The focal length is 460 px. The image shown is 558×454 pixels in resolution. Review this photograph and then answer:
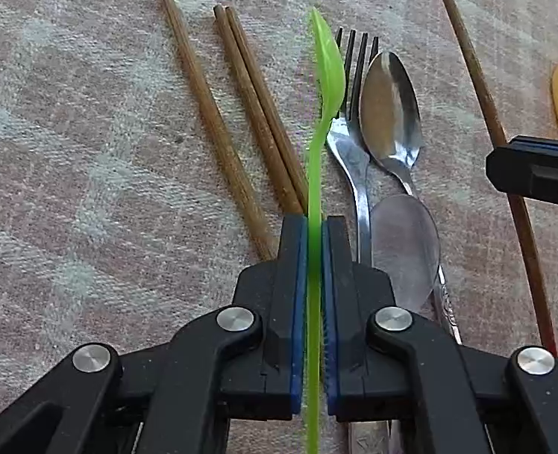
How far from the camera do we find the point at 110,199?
15.2cm

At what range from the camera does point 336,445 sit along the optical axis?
0.164 meters

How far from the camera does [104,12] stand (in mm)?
159

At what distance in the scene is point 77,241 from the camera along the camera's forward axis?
146mm

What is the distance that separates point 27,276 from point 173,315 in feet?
0.168

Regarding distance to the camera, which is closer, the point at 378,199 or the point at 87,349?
the point at 87,349

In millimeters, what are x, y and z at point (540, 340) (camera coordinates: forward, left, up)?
(208, -132, -67)

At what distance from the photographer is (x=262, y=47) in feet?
0.593

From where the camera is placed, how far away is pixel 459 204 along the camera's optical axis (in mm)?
203

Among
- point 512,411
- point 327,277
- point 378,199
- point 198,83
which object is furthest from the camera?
point 378,199

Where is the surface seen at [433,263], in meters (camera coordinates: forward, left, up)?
(0.192, -0.065, -0.018)

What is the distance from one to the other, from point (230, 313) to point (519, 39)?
0.848 feet

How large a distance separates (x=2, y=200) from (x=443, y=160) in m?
0.185

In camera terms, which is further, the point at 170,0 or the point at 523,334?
the point at 523,334

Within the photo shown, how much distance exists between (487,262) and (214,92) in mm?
146

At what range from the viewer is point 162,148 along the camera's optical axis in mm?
160

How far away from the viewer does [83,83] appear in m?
0.153

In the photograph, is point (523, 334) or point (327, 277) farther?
point (523, 334)

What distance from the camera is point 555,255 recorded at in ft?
0.725

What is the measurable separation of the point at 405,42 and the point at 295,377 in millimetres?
183

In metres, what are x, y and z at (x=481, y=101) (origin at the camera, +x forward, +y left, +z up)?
(0.218, -0.106, 0.062)

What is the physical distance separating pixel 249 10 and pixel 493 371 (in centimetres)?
16.8

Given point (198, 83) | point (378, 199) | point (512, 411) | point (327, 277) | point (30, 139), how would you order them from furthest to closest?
1. point (378, 199)
2. point (198, 83)
3. point (30, 139)
4. point (327, 277)
5. point (512, 411)
